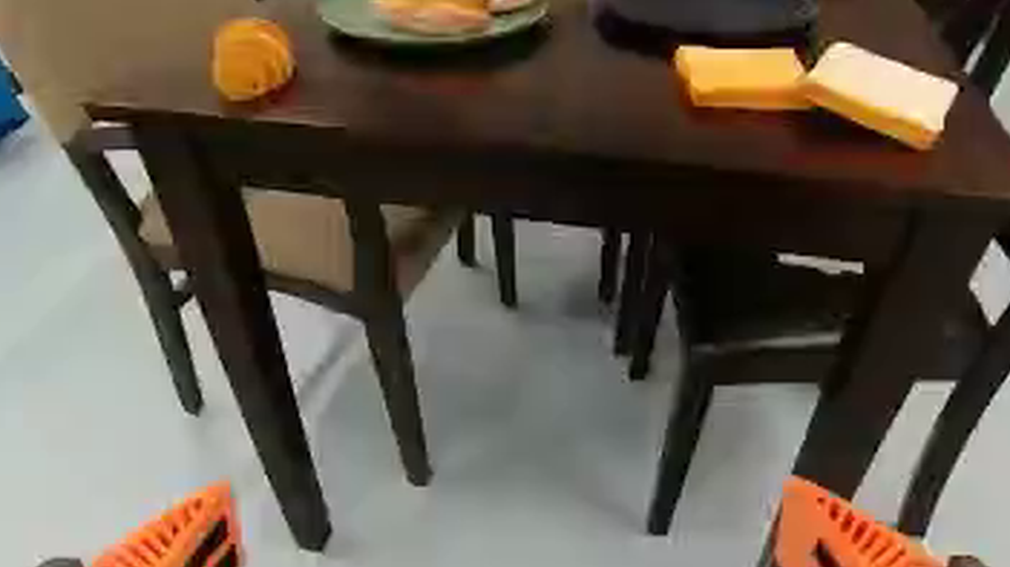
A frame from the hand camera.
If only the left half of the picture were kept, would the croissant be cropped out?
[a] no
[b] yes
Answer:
a
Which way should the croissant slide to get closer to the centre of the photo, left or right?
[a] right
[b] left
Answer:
a
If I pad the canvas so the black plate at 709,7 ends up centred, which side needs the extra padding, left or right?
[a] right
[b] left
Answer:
a
